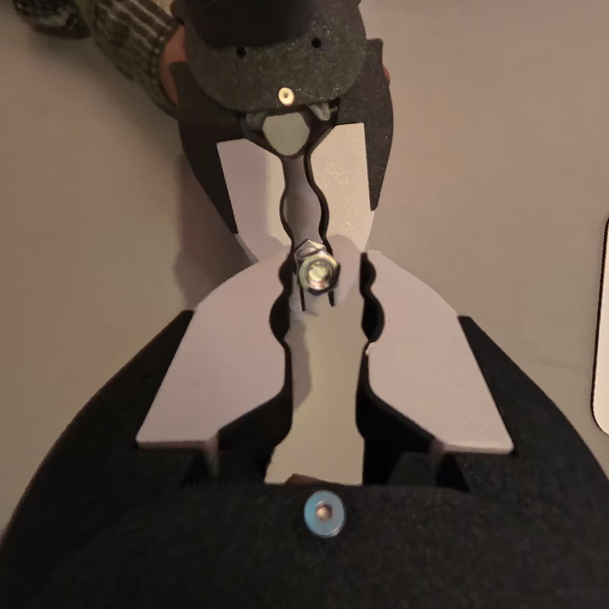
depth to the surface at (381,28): 0.27 metres
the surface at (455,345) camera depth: 0.08 metres
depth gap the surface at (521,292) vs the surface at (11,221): 0.06 metres
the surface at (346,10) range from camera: 0.12 metres
